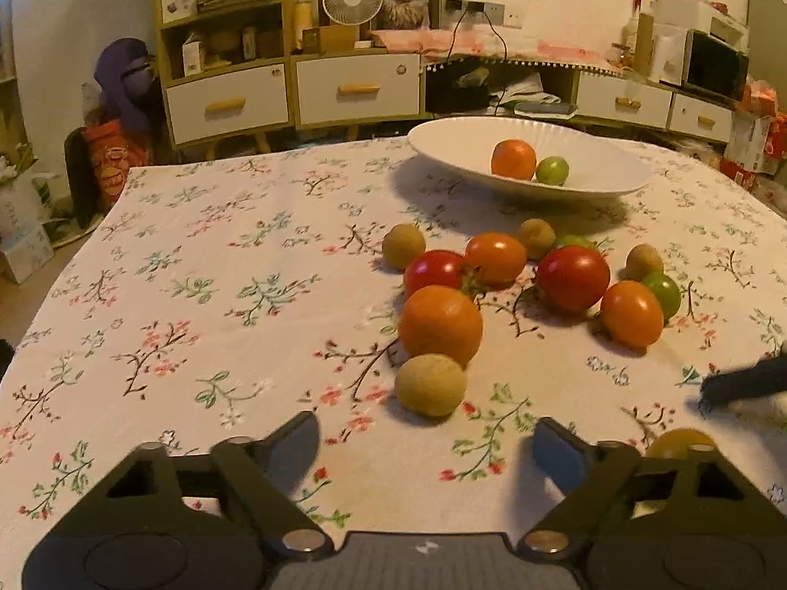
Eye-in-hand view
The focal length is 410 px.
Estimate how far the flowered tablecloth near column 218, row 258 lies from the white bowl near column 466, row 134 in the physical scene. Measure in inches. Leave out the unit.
10.3
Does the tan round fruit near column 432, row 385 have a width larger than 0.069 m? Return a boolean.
false
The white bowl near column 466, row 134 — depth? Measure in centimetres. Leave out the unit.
37.6
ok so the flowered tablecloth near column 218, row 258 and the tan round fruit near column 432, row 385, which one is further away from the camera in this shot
flowered tablecloth
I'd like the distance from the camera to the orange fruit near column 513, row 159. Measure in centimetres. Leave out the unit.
30.9
